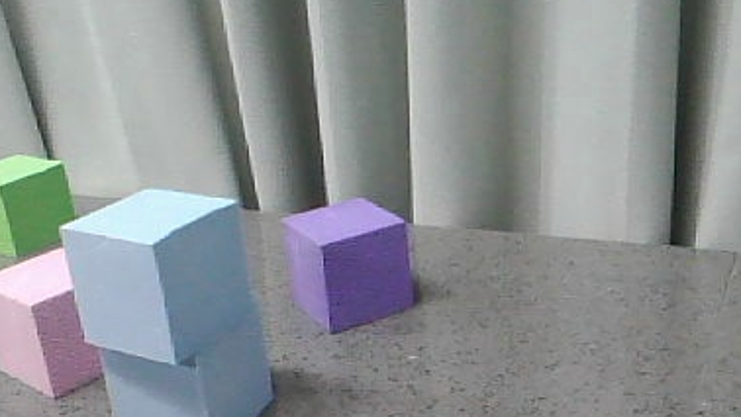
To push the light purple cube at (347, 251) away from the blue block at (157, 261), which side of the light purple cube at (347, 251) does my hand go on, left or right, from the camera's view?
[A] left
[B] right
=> A
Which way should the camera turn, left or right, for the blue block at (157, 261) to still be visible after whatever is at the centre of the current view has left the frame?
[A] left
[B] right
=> A
